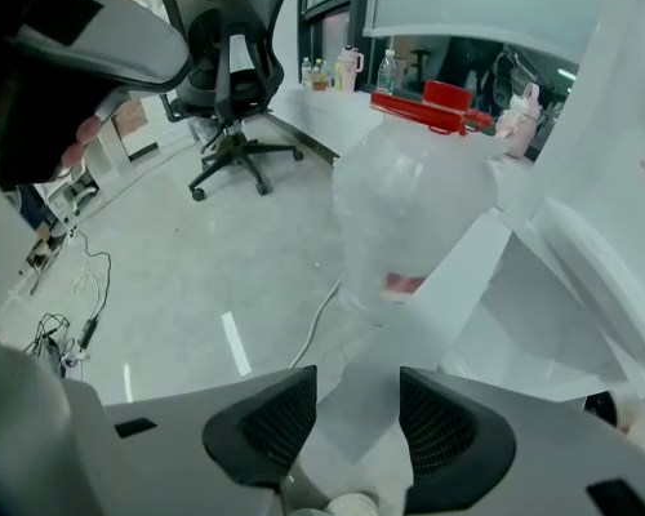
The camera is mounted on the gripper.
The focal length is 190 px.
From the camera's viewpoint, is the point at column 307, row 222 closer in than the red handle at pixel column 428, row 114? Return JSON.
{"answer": false}

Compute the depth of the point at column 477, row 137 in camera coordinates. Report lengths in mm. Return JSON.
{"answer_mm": 196}

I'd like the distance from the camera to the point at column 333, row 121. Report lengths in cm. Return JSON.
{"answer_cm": 92.8}

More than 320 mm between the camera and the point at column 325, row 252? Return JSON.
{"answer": true}

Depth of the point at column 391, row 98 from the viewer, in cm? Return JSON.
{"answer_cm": 16.6}

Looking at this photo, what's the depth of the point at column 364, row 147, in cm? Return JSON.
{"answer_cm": 25.1}

